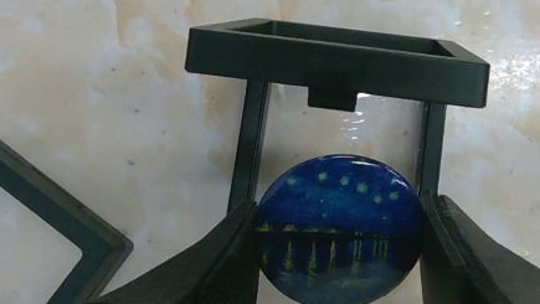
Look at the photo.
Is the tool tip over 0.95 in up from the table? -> yes
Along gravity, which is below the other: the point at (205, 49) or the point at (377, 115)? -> the point at (377, 115)
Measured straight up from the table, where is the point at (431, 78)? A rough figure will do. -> about 3 in
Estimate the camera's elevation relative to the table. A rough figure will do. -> about 8 in
